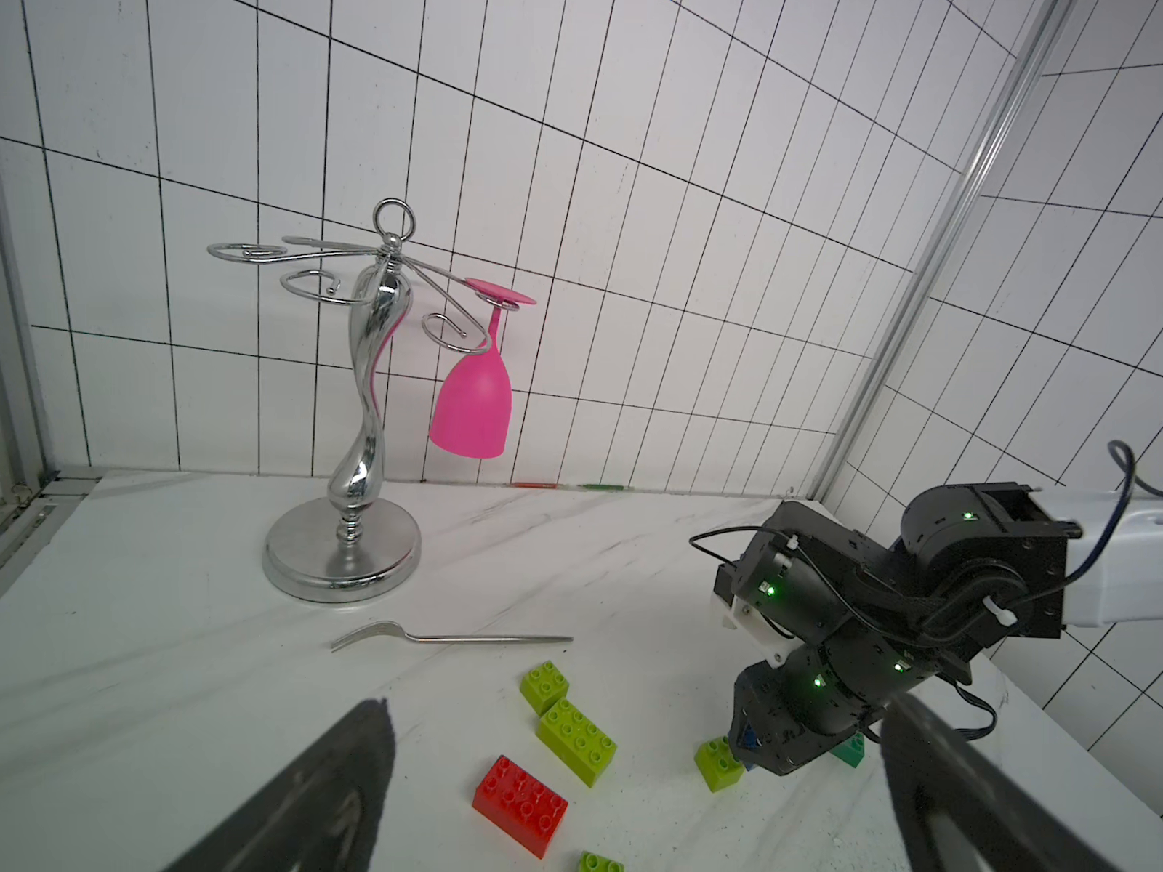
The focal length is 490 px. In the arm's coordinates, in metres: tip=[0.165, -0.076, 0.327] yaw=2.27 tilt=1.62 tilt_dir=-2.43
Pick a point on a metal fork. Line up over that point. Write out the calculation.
Metal fork: at (384, 628)
Spot straight below the gripper: below the image
Gap right in the image ≈ -0.135 m
Gap up in the image ≈ 0.284 m
Image right, in the arm's axes = (cos(yaw), sin(yaw)) = (cos(2.27), sin(2.27)) = (-0.644, 0.765)
Image up, in the arm's axes = (-sin(yaw), cos(yaw)) = (-0.765, -0.644)
Move = gap right · image right + gap up · image up = -0.135 · (-0.644, 0.765) + 0.284 · (-0.765, -0.644) = (-0.130, -0.286) m
Target = tip + move = (0.165, -0.076) + (-0.130, -0.286) = (0.035, -0.362) m
Distance to move = √((-0.130)² + (-0.286)²) = 0.314 m
Lined up before the move (within 0.02 m)? 0.314 ≥ 0.02, so no
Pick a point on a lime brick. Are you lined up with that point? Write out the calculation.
Lime brick: at (568, 734)
Spot straight below the gripper: below the image
Gap right in the image ≈ 0.047 m
Gap up in the image ≈ 0.214 m
Image right, in the arm's axes = (cos(yaw), sin(yaw)) = (cos(2.27), sin(2.27)) = (-0.644, 0.765)
Image up, in the arm's axes = (-sin(yaw), cos(yaw)) = (-0.765, -0.644)
Move = gap right · image right + gap up · image up = 0.047 · (-0.644, 0.765) + 0.214 · (-0.765, -0.644) = (-0.194, -0.102) m
Target = tip + move = (0.165, -0.076) + (-0.194, -0.102) = (-0.029, -0.178) m
Distance to move = √((-0.194)² + (-0.102)²) = 0.219 m
Lined up (within 0.02 m)? 0.219 ≥ 0.02, so no
